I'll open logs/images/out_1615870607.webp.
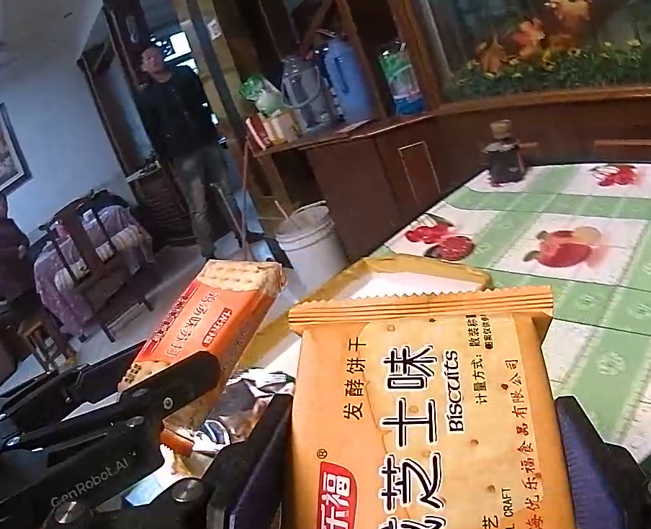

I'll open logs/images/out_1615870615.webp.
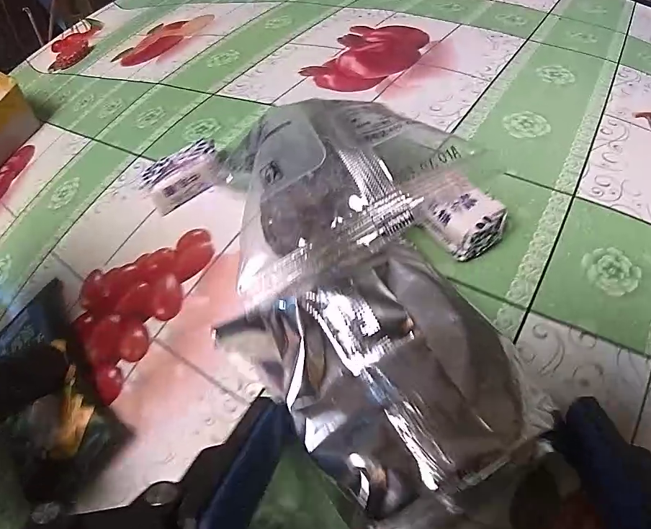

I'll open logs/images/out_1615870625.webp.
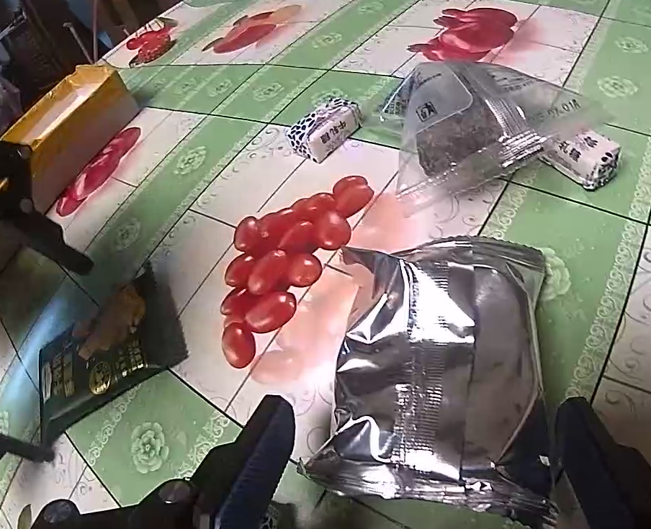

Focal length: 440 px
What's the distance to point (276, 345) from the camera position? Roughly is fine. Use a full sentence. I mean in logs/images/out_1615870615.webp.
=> Looking through the camera, point (276, 345) is about 0.1 m away.
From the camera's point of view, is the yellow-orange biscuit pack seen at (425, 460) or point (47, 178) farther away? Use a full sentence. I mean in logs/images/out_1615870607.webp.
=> Of point (47, 178) and the yellow-orange biscuit pack seen at (425, 460), the more remote from the camera is point (47, 178).
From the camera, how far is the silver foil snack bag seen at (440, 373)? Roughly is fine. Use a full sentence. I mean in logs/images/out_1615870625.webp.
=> The z-distance from the camera to the silver foil snack bag seen at (440, 373) is 0.1 m.
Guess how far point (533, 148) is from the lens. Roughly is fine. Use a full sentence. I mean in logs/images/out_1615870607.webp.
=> The estimated depth of point (533, 148) from the camera is 1.3 m.
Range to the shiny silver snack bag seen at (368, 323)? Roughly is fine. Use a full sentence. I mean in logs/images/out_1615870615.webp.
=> Along the camera's viewing axis, the shiny silver snack bag seen at (368, 323) is 0.1 m out.
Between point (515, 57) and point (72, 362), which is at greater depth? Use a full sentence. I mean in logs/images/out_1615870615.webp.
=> When point (515, 57) and point (72, 362) are compared by camera distance, the farther is point (515, 57).
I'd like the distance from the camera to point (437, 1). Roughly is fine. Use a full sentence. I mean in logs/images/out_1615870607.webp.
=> Point (437, 1) sits 1.3 m from the camera.
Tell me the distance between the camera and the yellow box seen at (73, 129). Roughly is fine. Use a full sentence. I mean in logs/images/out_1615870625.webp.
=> The camera depth at the yellow box seen at (73, 129) is 0.3 m.
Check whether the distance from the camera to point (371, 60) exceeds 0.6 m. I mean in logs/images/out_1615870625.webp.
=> no
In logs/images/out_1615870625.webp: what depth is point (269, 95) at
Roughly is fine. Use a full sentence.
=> Point (269, 95) has a depth from the camera of 0.3 m.
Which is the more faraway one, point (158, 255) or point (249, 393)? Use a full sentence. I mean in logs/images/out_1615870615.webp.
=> Comparing point (249, 393) and point (158, 255), the more distant object is point (158, 255).
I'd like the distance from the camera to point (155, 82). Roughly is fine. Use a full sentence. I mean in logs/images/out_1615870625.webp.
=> The camera sees point (155, 82) at a depth of 0.4 m.
